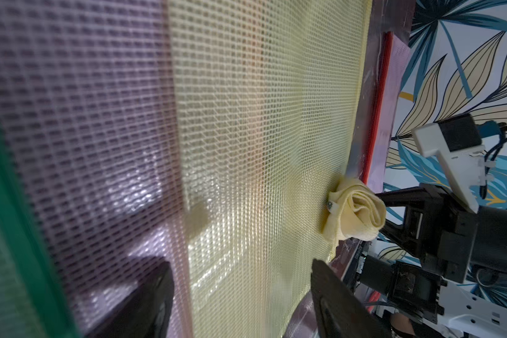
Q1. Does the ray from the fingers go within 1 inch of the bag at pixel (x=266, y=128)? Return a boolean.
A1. False

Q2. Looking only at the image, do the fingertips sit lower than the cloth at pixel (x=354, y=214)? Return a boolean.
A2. True.

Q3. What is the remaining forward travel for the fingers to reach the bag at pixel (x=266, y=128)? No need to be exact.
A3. 2 inches.

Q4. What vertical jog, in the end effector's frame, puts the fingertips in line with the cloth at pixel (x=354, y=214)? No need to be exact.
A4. 3 inches down.

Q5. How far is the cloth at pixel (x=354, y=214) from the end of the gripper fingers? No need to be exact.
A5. 7 inches.

